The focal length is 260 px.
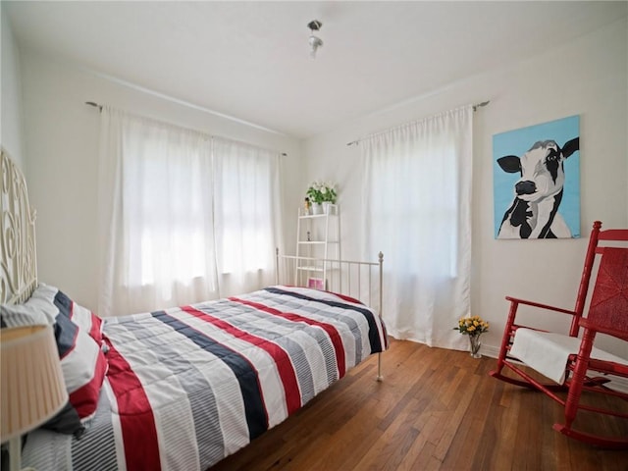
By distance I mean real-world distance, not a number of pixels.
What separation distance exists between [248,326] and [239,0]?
205cm

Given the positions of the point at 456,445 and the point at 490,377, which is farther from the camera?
the point at 490,377

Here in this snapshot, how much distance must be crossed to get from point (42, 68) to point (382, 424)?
362 cm

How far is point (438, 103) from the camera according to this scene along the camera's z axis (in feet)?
8.73

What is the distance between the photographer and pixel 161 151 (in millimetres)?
2600

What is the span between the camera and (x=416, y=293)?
9.05ft

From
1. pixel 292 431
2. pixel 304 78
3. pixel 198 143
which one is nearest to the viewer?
pixel 292 431

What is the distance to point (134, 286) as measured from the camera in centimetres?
242

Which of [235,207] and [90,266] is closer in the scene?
[90,266]

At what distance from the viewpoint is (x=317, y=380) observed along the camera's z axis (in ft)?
4.73

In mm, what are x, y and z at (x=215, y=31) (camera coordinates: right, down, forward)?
(-702, -1450, 1829)

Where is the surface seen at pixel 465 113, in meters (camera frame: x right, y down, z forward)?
(1.46, -1.17, 2.47)

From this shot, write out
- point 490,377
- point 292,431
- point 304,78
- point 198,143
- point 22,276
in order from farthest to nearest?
point 198,143 > point 304,78 > point 490,377 > point 292,431 > point 22,276

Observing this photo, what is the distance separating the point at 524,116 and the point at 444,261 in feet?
4.69

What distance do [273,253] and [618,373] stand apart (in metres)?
3.10

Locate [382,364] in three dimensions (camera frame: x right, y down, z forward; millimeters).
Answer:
(610, 1155, 2299)

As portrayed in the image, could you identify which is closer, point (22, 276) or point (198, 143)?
point (22, 276)

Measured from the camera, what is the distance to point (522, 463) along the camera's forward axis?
4.18 ft

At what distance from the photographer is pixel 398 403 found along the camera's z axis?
5.75 ft

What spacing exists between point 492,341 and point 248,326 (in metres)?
2.24

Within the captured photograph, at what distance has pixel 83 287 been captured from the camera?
2219 mm

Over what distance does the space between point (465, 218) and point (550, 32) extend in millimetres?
1474

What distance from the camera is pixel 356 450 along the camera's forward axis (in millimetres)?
1366
